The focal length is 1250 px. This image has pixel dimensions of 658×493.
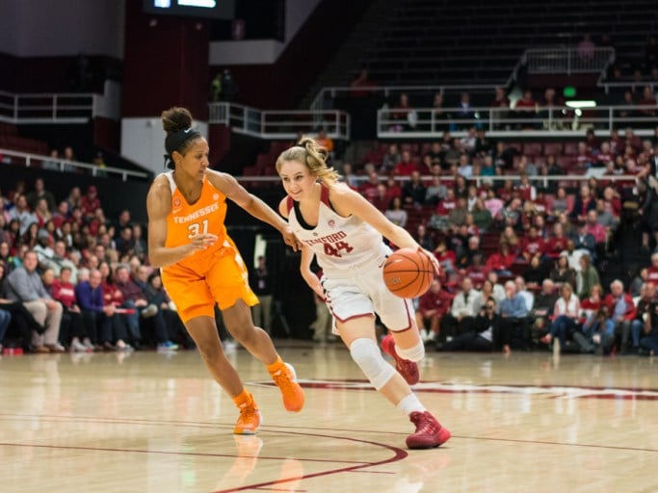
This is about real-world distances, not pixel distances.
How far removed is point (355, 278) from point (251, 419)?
102 cm

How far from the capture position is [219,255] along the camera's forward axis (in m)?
7.29

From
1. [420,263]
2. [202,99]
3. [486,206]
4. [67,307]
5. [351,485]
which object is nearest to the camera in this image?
[351,485]

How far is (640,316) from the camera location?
1831 cm

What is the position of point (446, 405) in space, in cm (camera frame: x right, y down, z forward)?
(86, 117, 924)

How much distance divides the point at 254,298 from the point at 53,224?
39.2ft

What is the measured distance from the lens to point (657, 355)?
18066 mm

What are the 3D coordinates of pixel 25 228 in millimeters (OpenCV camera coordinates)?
(-4587, -269, 18922)

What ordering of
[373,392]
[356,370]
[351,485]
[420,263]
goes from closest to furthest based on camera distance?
[351,485]
[420,263]
[373,392]
[356,370]

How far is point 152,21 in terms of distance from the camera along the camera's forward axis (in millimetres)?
26572

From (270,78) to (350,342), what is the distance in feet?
76.0

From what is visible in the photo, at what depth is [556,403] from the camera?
9.46 meters

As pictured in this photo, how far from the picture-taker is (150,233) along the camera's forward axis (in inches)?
275

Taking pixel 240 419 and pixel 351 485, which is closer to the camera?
pixel 351 485

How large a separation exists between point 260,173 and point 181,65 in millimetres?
2810

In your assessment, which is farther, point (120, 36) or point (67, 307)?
point (120, 36)

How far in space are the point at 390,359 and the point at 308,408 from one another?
7.66 metres

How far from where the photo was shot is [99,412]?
852 centimetres

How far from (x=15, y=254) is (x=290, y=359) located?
429 centimetres

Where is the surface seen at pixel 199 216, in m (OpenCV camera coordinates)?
(-0.74, -0.18, 7.23)

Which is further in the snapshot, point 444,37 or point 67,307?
point 444,37

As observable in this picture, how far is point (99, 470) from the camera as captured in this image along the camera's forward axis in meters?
5.66

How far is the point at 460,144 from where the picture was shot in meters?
25.2
